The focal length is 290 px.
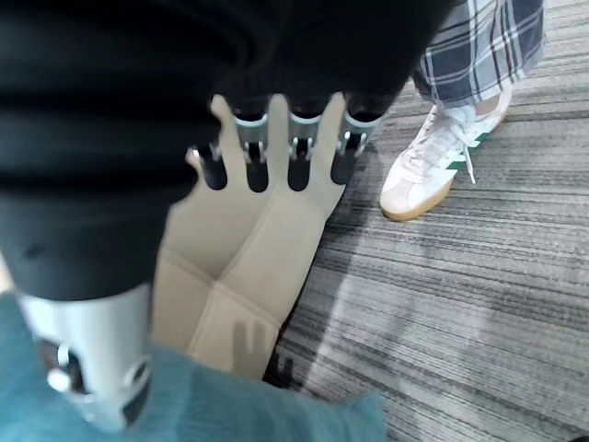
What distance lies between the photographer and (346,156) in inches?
5.92

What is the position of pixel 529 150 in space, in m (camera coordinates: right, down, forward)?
(0.384, -0.130, 0.447)

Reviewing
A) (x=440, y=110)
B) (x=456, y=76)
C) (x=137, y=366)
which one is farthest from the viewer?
(x=440, y=110)

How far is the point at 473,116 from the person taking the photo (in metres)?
0.429

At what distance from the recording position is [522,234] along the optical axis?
1.308 feet

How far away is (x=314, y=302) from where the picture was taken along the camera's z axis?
506 millimetres

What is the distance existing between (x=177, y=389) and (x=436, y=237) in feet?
1.421

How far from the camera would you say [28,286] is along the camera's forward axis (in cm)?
5.7

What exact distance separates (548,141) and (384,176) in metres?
0.245

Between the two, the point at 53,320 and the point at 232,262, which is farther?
the point at 232,262

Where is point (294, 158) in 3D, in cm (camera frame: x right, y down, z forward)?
(0.8, -4.4, 16.9)

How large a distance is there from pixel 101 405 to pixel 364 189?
57.1 cm

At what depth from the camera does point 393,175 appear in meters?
0.510

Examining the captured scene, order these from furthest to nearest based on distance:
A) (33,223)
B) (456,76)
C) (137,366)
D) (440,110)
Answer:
(440,110) > (456,76) > (137,366) > (33,223)

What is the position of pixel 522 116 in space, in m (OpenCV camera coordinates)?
(0.401, -0.197, 0.482)

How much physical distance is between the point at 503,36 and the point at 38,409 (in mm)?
502

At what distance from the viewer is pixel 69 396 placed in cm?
6.8

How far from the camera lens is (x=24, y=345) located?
0.128 metres

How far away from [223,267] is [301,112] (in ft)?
0.815

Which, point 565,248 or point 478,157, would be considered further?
point 478,157

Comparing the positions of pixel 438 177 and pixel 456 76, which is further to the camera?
pixel 438 177

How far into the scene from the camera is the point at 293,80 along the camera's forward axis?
72 millimetres

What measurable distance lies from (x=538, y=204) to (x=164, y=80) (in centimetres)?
52.0
